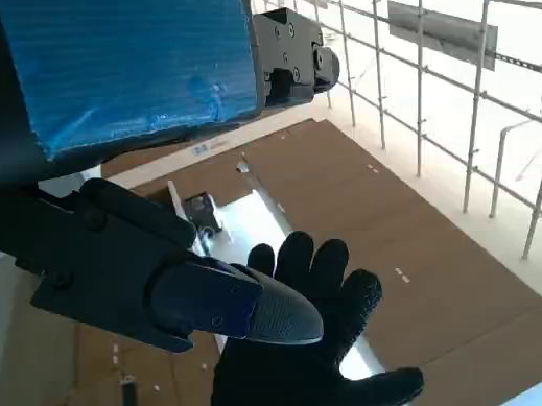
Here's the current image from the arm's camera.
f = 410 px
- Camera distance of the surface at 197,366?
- 219.5 cm.
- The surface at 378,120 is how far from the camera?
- 364.5 cm.
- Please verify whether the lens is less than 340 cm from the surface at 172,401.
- Yes.
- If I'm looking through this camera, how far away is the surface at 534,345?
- 179.3 cm.
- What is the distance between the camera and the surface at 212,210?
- 311.3 cm.
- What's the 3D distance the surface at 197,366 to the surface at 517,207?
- 222.0 cm.
